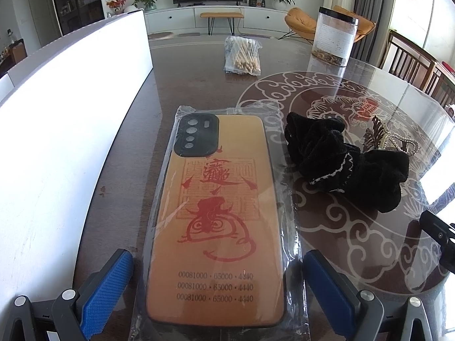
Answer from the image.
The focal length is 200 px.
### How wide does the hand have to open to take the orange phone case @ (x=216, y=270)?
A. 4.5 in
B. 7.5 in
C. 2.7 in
C.

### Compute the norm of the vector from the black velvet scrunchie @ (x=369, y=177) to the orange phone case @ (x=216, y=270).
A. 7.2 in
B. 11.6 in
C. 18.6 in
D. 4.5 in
D.

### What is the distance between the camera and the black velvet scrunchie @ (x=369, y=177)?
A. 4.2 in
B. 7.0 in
A.

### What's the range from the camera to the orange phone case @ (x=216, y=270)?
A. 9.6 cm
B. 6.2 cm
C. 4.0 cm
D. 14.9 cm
A.

